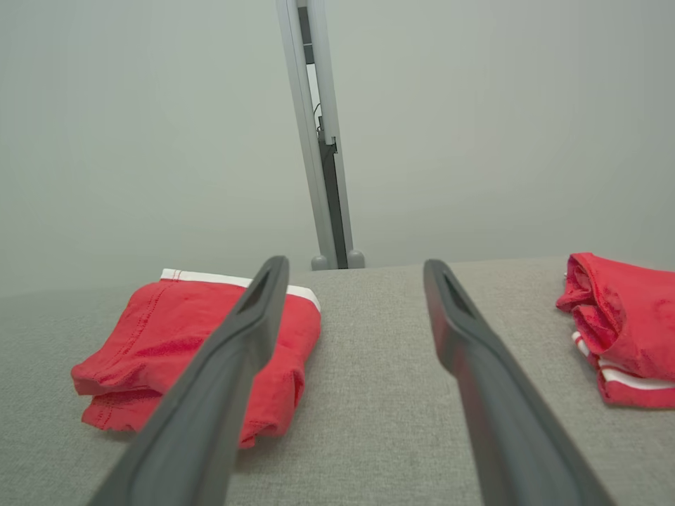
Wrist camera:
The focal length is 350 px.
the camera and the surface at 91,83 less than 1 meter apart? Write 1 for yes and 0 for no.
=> 1
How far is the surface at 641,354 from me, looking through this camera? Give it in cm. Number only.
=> 20.2
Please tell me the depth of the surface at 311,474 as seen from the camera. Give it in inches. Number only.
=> 7.6
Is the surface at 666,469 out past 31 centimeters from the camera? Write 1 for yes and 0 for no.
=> 0
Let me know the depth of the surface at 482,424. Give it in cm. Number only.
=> 6.3
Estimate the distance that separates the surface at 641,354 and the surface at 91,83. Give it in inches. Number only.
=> 38.3
